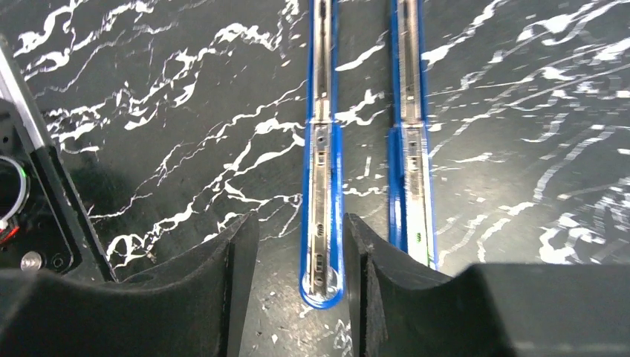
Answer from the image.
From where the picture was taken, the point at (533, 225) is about 9.9 inches away.
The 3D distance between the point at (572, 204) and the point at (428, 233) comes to 4.9 inches.
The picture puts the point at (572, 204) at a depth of 9.9 inches.
